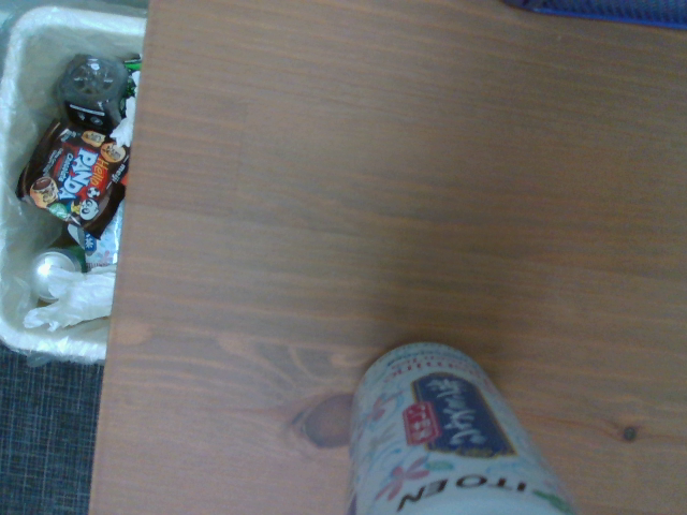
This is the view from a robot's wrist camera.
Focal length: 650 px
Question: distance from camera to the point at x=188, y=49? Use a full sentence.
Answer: As far as I can tell, the point at x=188, y=49 is 24.9 centimeters from the camera.

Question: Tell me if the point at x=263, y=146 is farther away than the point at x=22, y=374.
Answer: no

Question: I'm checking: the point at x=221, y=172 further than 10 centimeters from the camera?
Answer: yes

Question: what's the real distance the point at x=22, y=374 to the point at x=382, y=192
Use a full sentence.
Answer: The segment joining the point at x=22, y=374 and the point at x=382, y=192 has a length of 94.4 centimeters.

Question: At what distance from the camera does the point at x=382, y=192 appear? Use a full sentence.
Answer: Relative to the camera, the point at x=382, y=192 sits at a depth of 25.3 centimeters.

